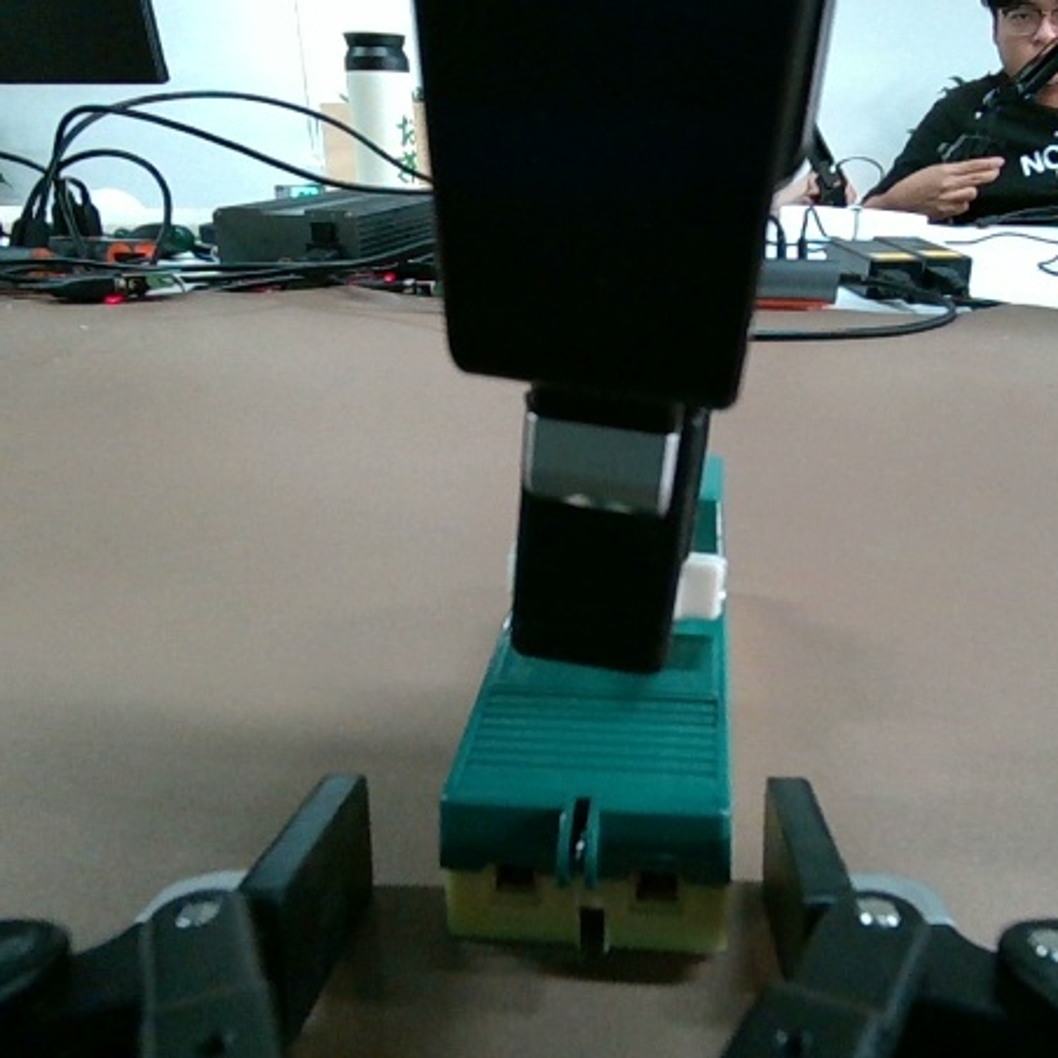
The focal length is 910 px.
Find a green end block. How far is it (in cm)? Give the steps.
Pixel: (591, 789)
Endpoints: (448, 784), (729, 784)
Size in the image = 729 - 448 = 281 px
Actual size ≈ 4.2 cm
Depth = focal length * actual size / size in the image = 910 * 4.2 / 281 = 13.6 cm
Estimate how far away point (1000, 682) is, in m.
0.211
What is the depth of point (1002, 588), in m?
0.254
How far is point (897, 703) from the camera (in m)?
0.203
